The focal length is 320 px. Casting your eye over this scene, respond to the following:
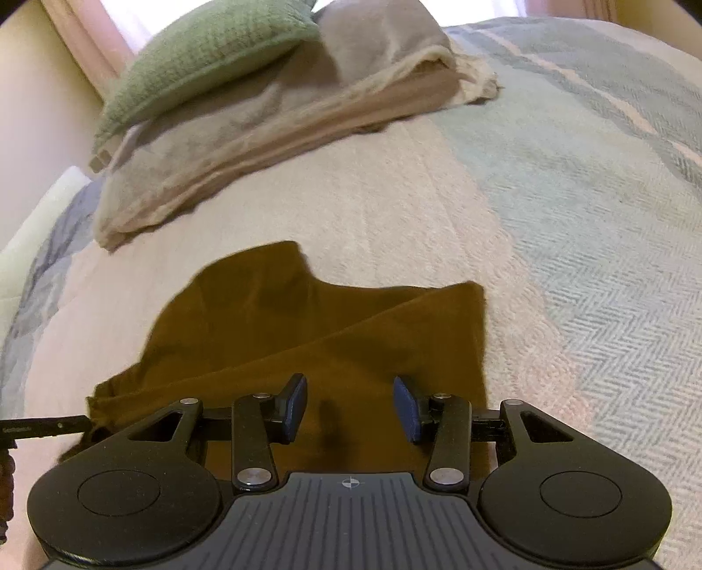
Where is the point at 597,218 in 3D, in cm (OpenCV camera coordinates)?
(20.2, -6.6, 18.9)

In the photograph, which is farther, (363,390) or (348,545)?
(363,390)

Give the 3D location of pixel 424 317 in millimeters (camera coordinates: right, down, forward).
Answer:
(44, 8, 164)

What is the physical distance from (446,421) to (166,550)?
0.238ft

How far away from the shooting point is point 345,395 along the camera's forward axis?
158 mm

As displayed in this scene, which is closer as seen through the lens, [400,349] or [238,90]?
[400,349]

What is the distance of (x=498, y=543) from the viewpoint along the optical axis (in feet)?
0.12

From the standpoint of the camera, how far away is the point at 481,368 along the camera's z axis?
0.16 m

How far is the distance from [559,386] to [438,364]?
0.07 meters

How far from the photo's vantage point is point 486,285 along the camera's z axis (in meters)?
0.20

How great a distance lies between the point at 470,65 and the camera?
310 mm

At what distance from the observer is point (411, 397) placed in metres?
0.10

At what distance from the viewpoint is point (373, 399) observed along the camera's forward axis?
154 mm

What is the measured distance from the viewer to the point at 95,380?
0.29m

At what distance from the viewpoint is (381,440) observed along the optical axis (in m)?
0.14

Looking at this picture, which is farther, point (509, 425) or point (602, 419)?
point (602, 419)

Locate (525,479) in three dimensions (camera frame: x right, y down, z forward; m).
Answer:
(0.037, 0.036, 0.050)

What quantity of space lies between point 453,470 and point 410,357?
10.1 cm

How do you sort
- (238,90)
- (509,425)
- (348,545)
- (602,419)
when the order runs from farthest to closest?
1. (238,90)
2. (602,419)
3. (509,425)
4. (348,545)

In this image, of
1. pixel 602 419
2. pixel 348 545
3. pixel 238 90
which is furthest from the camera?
pixel 238 90

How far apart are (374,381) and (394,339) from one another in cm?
2.4
